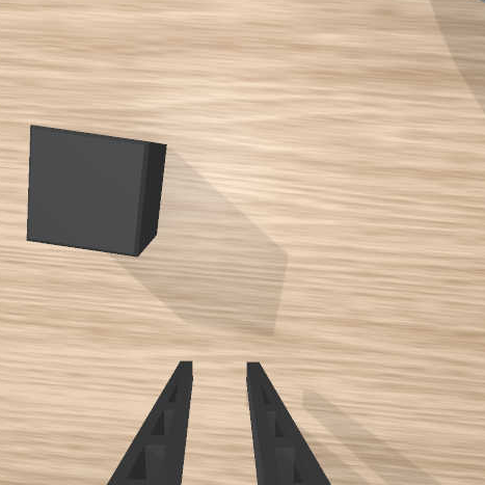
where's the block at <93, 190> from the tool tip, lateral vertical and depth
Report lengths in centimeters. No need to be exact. 3 left, then 6 up, then 2 back
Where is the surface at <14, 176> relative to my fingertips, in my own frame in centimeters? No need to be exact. 8 left, then 7 up, then 2 forward
